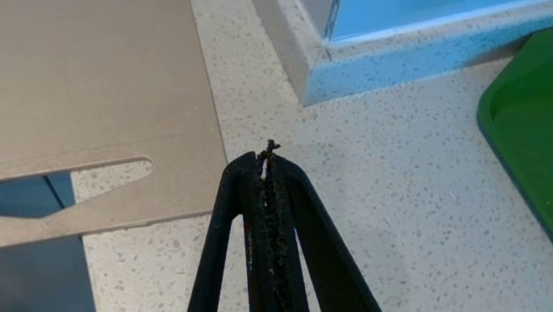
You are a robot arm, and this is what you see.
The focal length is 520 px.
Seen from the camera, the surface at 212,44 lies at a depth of 0.42 meters.
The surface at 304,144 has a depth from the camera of 0.39 meters.
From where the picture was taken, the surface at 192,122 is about 0.38 meters away.
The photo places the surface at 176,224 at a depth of 0.34 meters.
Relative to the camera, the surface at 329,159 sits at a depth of 0.38 meters.
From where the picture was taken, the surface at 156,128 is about 0.38 meters away.
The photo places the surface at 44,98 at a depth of 0.38 meters.
